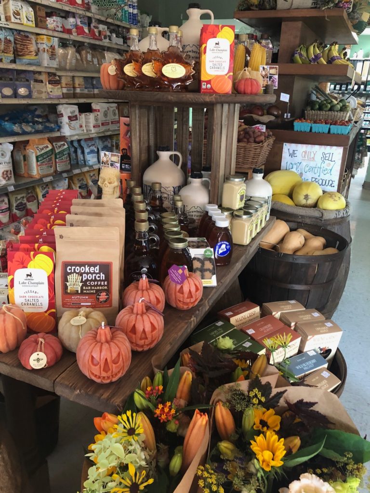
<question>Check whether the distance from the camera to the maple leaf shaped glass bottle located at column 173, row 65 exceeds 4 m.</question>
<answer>No.</answer>
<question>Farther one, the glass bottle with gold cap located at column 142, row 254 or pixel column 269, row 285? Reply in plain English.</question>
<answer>As for the glass bottle with gold cap located at column 142, row 254 and pixel column 269, row 285, the farther away is pixel column 269, row 285.</answer>
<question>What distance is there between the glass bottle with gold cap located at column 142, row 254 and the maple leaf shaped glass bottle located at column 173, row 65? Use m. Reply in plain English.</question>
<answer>The segment joining the glass bottle with gold cap located at column 142, row 254 and the maple leaf shaped glass bottle located at column 173, row 65 has a length of 0.56 m.</answer>
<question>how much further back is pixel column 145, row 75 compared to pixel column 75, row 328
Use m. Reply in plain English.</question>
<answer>The additional distance from the camera to pixel column 145, row 75, beyond pixel column 75, row 328, is 0.39 m.</answer>
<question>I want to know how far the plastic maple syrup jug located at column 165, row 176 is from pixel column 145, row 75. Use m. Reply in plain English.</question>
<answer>distance from the plastic maple syrup jug located at column 165, row 176 to pixel column 145, row 75 is roughly 0.32 m</answer>
